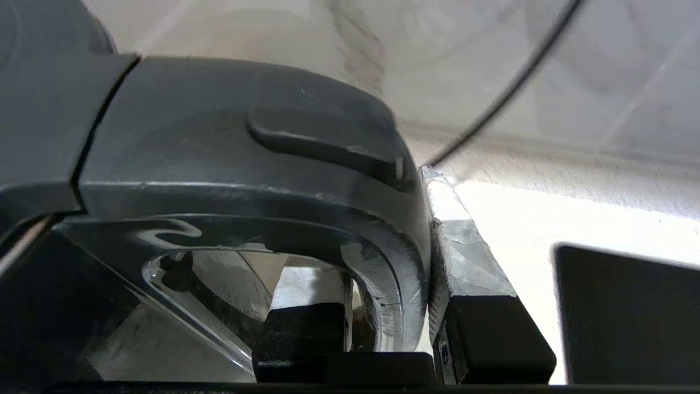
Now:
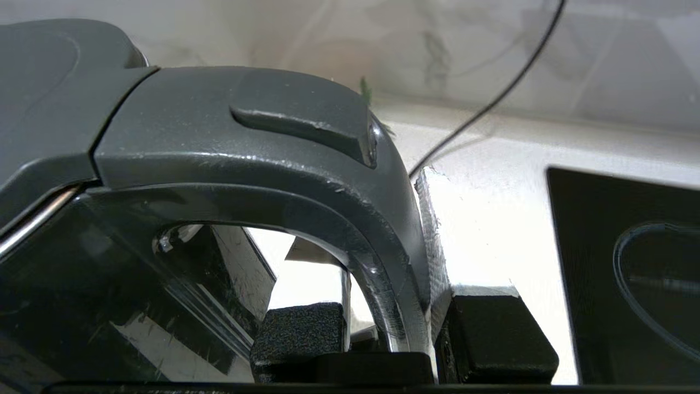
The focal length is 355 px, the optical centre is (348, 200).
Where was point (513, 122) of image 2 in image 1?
[501, 160]
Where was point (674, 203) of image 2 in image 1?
out of view
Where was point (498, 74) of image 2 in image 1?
[475, 81]
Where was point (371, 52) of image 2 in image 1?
[235, 39]
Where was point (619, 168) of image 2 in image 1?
[678, 238]
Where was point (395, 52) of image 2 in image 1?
[279, 38]
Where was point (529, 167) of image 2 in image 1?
[527, 236]
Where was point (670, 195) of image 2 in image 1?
out of view
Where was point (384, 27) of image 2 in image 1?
out of view
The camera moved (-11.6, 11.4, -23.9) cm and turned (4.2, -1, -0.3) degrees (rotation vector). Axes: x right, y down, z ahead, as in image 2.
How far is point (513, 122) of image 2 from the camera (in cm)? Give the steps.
Match in image 1: (501, 160)
Lens distortion: small
Without the rotation = (501, 160) rotated by (-4.2, 1, 0.3) degrees = (508, 187)
Shift in y = 187 - 122 = 65 px
Pixels from centre = 187 - 200 = -13 px
Depth = (focal length * move down - pixels from centre * move ahead) / shift = (355 * 11.4 - (-13) * (-23.9)) / 65 = (4047 - 310.7) / 65 = 3736.3 / 65 = 57.5 cm
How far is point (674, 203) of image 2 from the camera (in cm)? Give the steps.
Match in image 1: out of view, so can't triangulate
Depth by eye: about 51.4 cm
